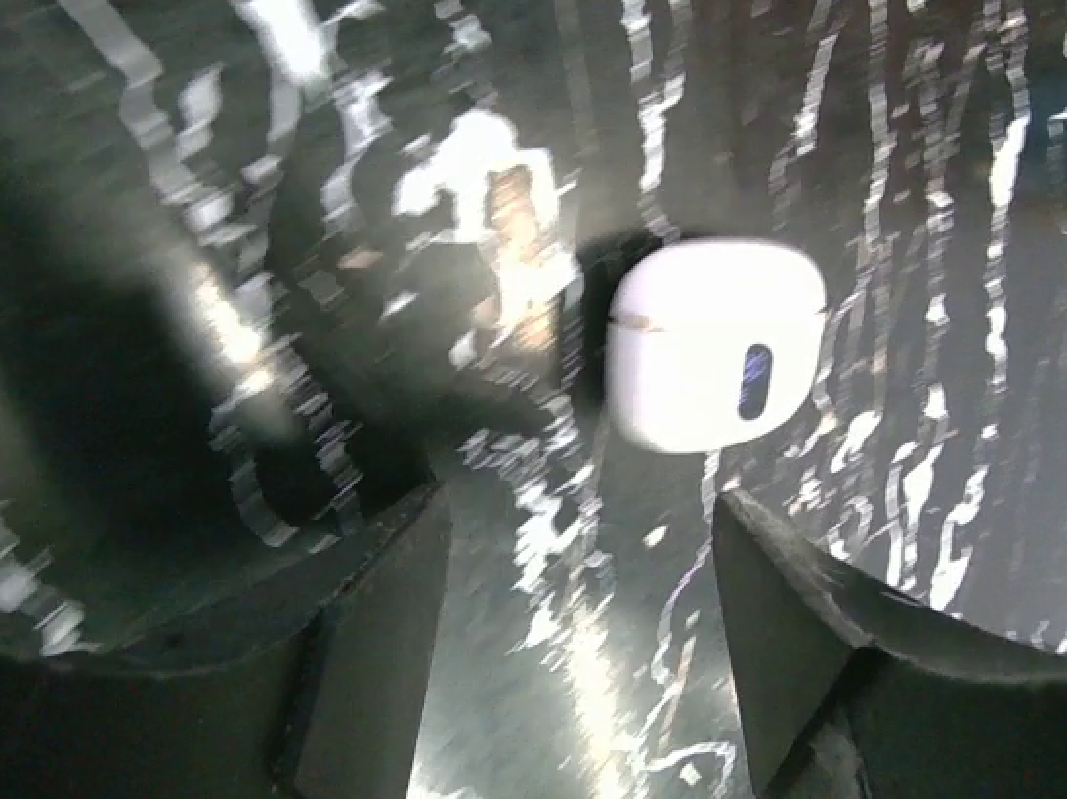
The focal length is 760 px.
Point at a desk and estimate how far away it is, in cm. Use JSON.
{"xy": [978, 219], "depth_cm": 24.3}
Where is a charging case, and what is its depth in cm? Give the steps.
Pixel: (718, 344)
Endpoints: (715, 239), (715, 450)
Size in pixels = 450 − 239 = 211 px
Physical size ≈ 4.5 cm
Distance from the camera = focal length × physical size ÷ size in pixels = 760 × 4.5 ÷ 211 = 16.2 cm
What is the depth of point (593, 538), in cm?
18.1
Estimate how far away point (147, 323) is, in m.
0.12
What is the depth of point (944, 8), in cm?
20.5
